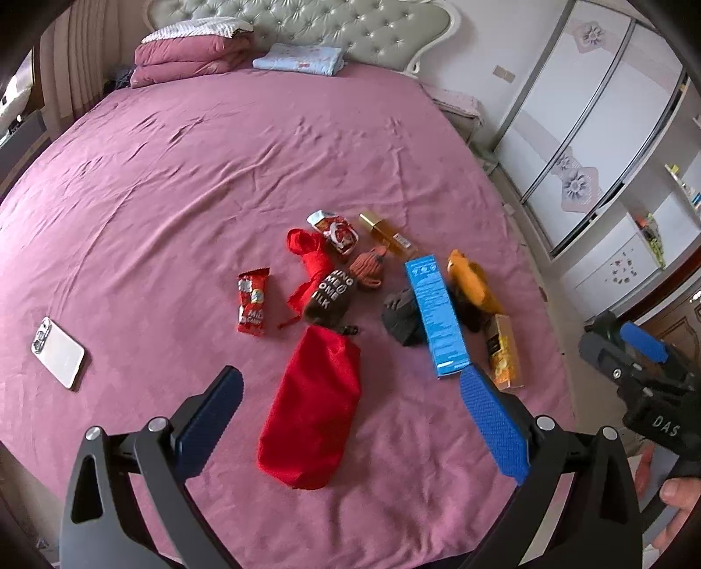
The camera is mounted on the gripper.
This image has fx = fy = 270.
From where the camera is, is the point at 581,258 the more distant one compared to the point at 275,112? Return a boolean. True
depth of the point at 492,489 Approx. 0.273 m
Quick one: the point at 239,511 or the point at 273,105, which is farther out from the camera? The point at 273,105
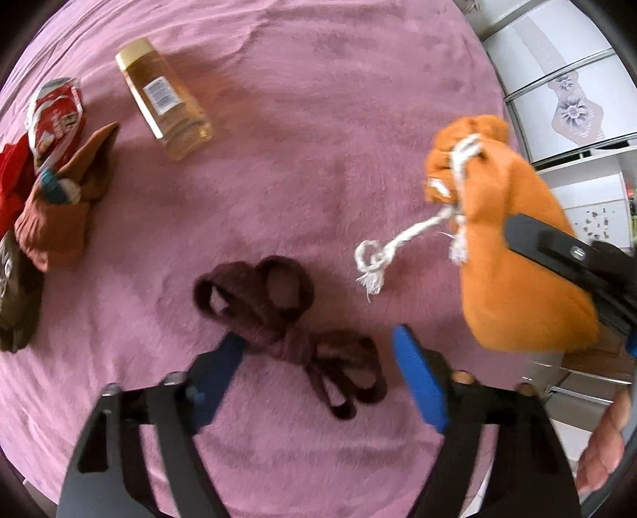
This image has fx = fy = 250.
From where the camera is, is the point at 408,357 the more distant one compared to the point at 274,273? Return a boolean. False
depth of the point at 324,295 Approx. 0.127 m
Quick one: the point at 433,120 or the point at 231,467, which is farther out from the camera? The point at 433,120
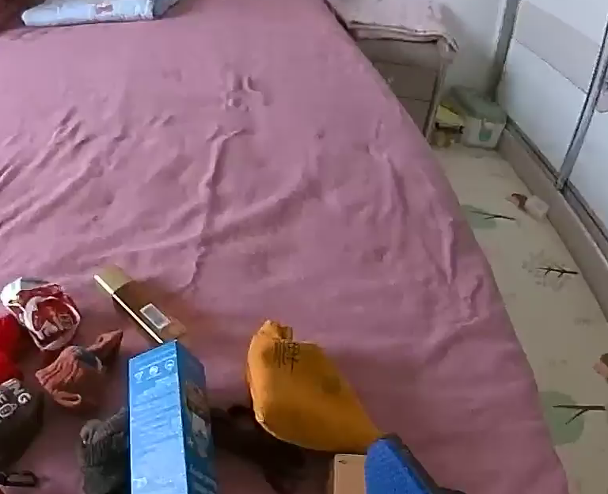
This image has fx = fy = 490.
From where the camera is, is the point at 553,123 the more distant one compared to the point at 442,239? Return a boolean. True
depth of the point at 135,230 Approx. 0.538 m
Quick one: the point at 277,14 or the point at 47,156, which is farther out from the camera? The point at 277,14
